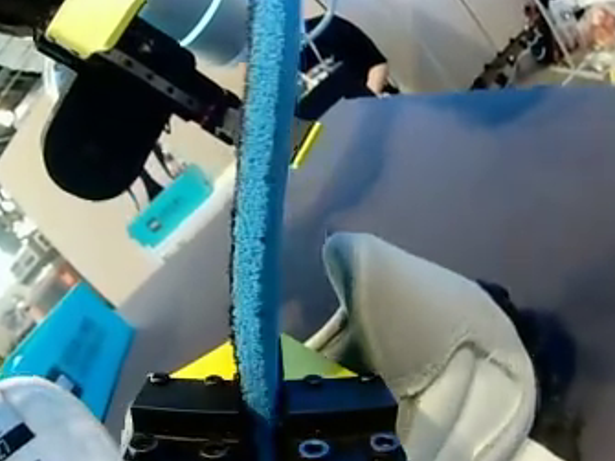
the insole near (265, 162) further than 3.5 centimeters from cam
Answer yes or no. yes
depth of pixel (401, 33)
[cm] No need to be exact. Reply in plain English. The range from the camera to pixel (401, 33) is 202 centimeters.
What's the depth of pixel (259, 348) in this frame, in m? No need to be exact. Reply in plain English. From where the picture was taken, pixel (259, 348) is about 0.08 meters away.
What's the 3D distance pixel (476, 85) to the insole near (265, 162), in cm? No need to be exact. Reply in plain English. The vector from pixel (476, 85) to the insole near (265, 162) has a length of 254 centimeters.
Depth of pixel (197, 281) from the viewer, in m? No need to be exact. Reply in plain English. The camera sees pixel (197, 281) at a depth of 0.63 meters.
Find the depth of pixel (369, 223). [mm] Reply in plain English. Measured from the camera, pixel (369, 223) is 376 millimeters away.
